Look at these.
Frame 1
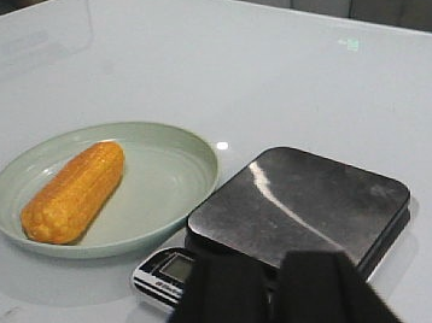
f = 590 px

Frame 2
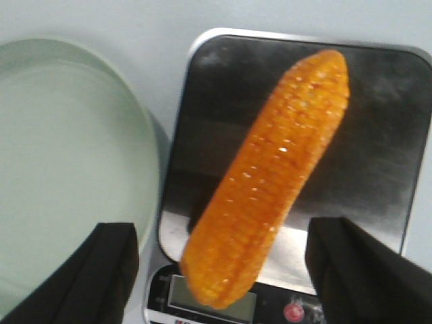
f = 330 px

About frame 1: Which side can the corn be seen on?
left
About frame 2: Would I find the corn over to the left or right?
right
